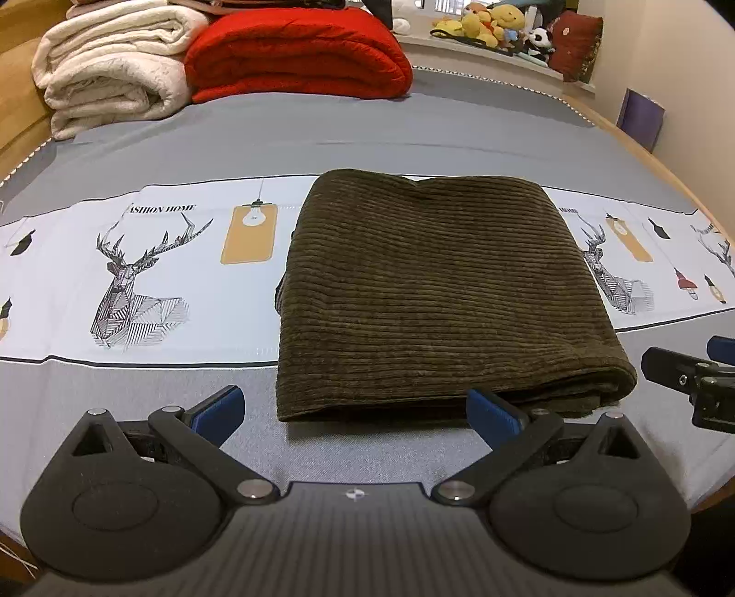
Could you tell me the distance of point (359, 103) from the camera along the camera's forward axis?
0.716 meters

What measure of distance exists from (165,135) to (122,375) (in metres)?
0.589

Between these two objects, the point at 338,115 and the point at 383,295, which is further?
the point at 338,115

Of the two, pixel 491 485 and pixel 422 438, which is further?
pixel 422 438

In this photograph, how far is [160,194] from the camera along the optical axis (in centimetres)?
44.1

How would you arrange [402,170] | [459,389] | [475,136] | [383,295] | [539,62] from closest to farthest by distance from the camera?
[459,389], [383,295], [402,170], [475,136], [539,62]

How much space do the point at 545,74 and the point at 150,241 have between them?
5.247 ft

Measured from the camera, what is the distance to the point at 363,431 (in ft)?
0.804

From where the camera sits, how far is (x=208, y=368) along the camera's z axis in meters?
0.273

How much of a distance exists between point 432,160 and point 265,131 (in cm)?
32.7

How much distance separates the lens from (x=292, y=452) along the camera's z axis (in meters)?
0.232

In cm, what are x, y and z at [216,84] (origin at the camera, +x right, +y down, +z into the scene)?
(-36.6, -57.8, 67.4)

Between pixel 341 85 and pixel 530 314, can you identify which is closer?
pixel 530 314

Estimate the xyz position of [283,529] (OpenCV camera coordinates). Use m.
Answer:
(-0.013, 0.038, 0.050)

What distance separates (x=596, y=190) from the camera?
0.556 metres

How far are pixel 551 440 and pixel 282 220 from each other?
1.274 ft

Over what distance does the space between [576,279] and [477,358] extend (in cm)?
17.0

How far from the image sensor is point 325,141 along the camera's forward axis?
565 mm

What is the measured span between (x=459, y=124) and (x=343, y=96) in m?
0.294

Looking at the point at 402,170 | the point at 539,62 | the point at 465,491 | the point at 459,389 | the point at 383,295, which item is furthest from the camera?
the point at 539,62

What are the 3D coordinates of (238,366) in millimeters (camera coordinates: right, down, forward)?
(-104, 47, 277)

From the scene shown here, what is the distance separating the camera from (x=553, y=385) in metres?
0.237

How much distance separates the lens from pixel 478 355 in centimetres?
23.9
